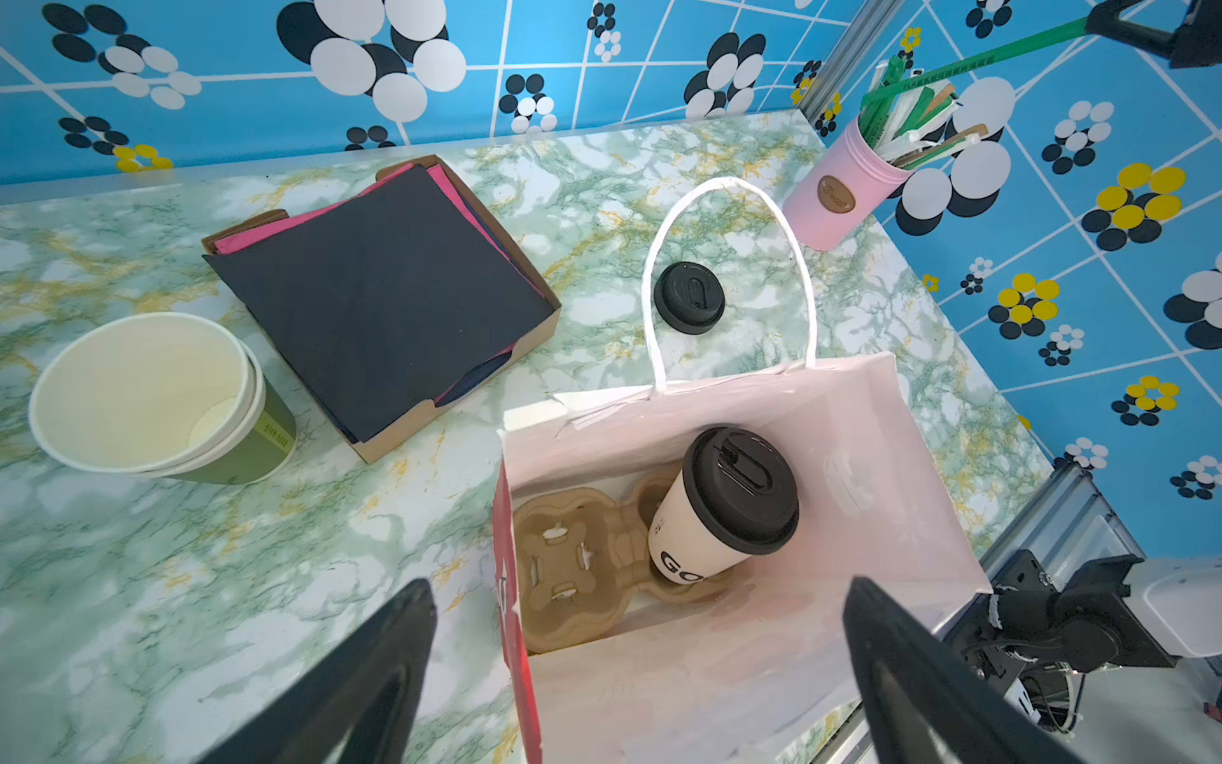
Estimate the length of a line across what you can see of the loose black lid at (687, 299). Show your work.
Actual span ≈ 8.0 cm
Edge pixels: (668, 325), (710, 270)
Span in the image = √((710 − 668)² + (325 − 270)²) = 69 px
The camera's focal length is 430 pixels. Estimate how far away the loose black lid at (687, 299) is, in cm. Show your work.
Distance from the camera = focal length × actual span ÷ span in the image = 430 × 8.0 ÷ 69 = 49.9 cm
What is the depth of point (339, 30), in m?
0.400
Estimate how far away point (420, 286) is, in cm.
39.0
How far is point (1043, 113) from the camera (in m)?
0.557
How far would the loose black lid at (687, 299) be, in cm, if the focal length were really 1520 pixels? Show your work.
Distance from the camera = focal length × actual span ÷ span in the image = 1520 × 8.0 ÷ 69 = 176.2 cm
